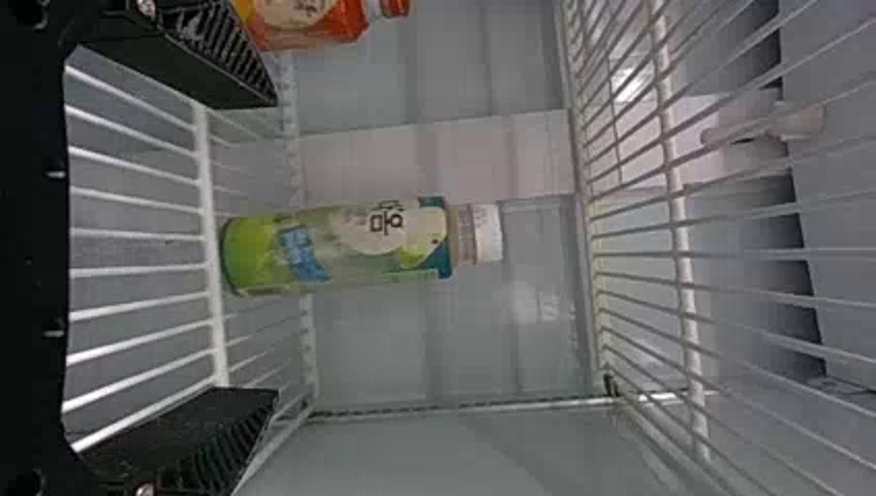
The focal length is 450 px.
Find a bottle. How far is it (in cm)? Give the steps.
Location: (391, 242)
Edge pixels: (221, 259), (501, 230)
Span in the image = sqrt((501 - 221)^2 + (259 - 230)^2) = 281 px
Actual span: about 17.6 cm
Depth = focal length * actual span / span in the image = 450 * 17.6 / 281 = 28.2 cm
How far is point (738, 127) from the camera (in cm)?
40.7
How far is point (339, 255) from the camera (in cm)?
27.5
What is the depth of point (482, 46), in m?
0.454
